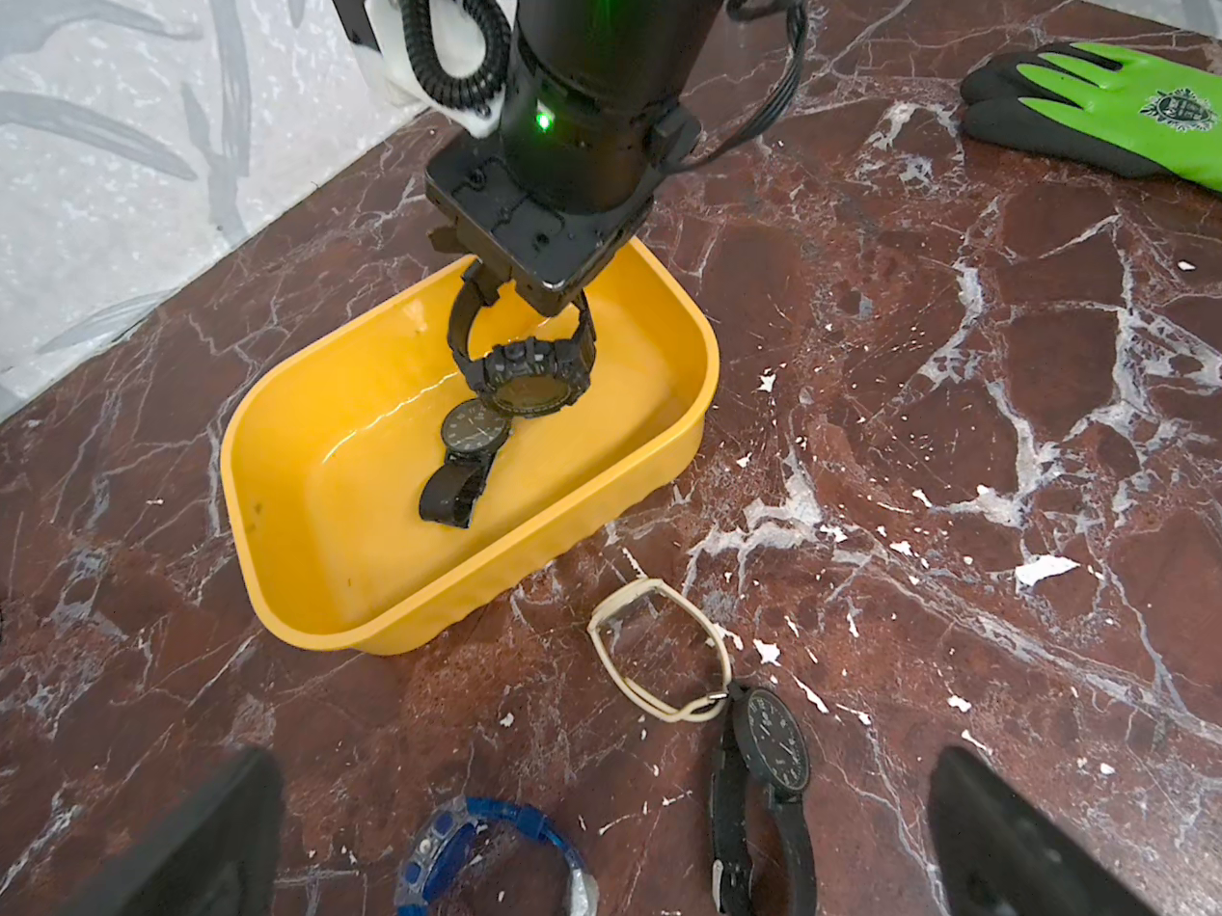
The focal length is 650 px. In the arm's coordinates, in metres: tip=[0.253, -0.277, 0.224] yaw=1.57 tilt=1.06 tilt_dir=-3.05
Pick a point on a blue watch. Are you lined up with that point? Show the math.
Blue watch: at (445, 844)
Spot straight below the gripper: (694, 844)
Gap right in the picture ~ -0.098 m
Gap up in the picture ~ 0.000 m
Picture right, in the arm's axes = (cos(yaw), sin(yaw)) = (cos(1.57), sin(1.57)) = (0.001, 1.000)
Picture up, in the arm's axes = (-sin(yaw), cos(yaw)) = (-1.000, 0.001)
Move = gap right * picture right + gap up * picture up = -0.098 * (0.001, 1.000) + 0.000 * (-1.000, 0.001) = (0.000, -0.098) m
New position = tip + move = (0.253, -0.277) + (0.000, -0.098) = (0.253, -0.375) m
Distance to move = sqrt(0.000**2 + (-0.098)**2) = 0.098 m
Lined up (within 0.02 m)? 0.098 >= 0.02, so no
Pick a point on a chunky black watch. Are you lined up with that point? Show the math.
Chunky black watch: at (760, 751)
Spot straight below the gripper: (694, 844)
Gap right in the picture ~ 0.030 m
Gap up in the picture ~ 0.028 m
Picture right, in the arm's axes = (cos(yaw), sin(yaw)) = (cos(1.57), sin(1.57)) = (0.001, 1.000)
Picture up, in the arm's axes = (-sin(yaw), cos(yaw)) = (-1.000, 0.001)
Move = gap right * picture right + gap up * picture up = 0.030 * (0.001, 1.000) + 0.028 * (-1.000, 0.001) = (-0.028, 0.030) m
New position = tip + move = (0.253, -0.277) + (-0.028, 0.030) = (0.225, -0.247) m
Distance to move = sqrt((-0.028)**2 + 0.030**2) = 0.041 m
Lined up (within 0.02 m)? 0.041 >= 0.02, so no
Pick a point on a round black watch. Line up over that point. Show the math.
Round black watch: at (476, 430)
Spot straight below the gripper: (694, 844)
Gap right in the picture ~ -0.111 m
Gap up in the picture ~ 0.192 m
Picture right, in the arm's axes = (cos(yaw), sin(yaw)) = (cos(1.57), sin(1.57)) = (0.001, 1.000)
Picture up, in the arm's axes = (-sin(yaw), cos(yaw)) = (-1.000, 0.001)
Move = gap right * picture right + gap up * picture up = -0.111 * (0.001, 1.000) + 0.192 * (-1.000, 0.001) = (-0.192, -0.111) m
New position = tip + move = (0.253, -0.277) + (-0.192, -0.111) = (0.061, -0.388) m
Distance to move = sqrt((-0.192)**2 + (-0.111)**2) = 0.222 m
Lined up before moving (within 0.02 m)? 0.222 >= 0.02, so no
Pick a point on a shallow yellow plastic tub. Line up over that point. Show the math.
Shallow yellow plastic tub: at (367, 579)
Spot straight below the gripper: (694, 844)
Gap right in the picture ~ -0.169 m
Gap up in the picture ~ 0.117 m
Picture right, in the arm's axes = (cos(yaw), sin(yaw)) = (cos(1.57), sin(1.57)) = (0.001, 1.000)
Picture up, in the arm's axes = (-sin(yaw), cos(yaw)) = (-1.000, 0.001)
Move = gap right * picture right + gap up * picture up = -0.169 * (0.001, 1.000) + 0.117 * (-1.000, 0.001) = (-0.117, -0.169) m
New position = tip + move = (0.253, -0.277) + (-0.117, -0.169) = (0.136, -0.446) m
Distance to move = sqrt((-0.117)**2 + (-0.169)**2) = 0.206 m
Lined up before moving (within 0.02 m)? 0.206 >= 0.02, so no
